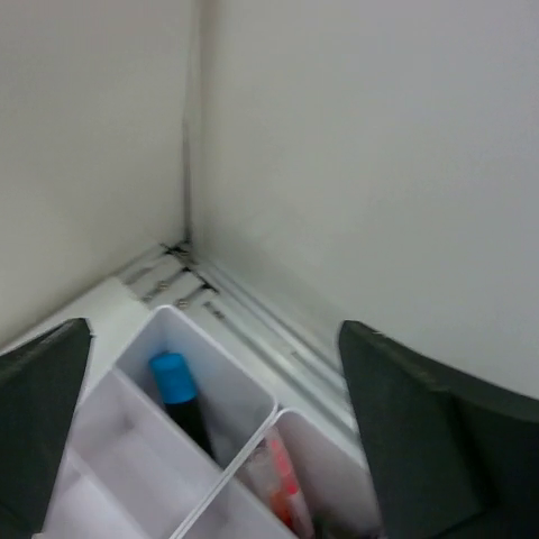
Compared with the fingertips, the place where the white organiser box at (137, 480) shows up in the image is lower.
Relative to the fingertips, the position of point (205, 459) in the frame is lower.
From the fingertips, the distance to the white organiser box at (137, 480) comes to 245 mm.
